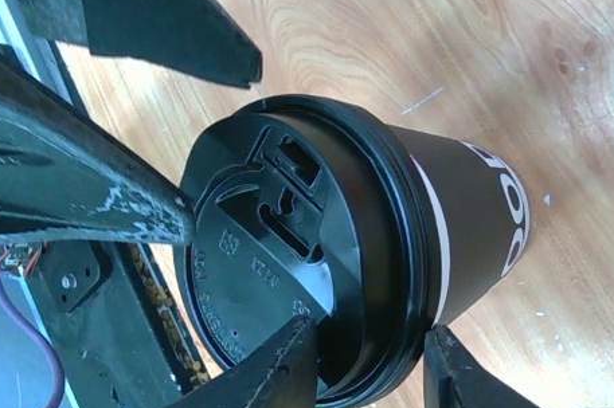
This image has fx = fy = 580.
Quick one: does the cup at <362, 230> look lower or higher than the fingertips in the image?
higher
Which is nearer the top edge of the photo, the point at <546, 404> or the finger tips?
the finger tips
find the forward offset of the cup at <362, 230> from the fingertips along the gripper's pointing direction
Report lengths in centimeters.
0.8
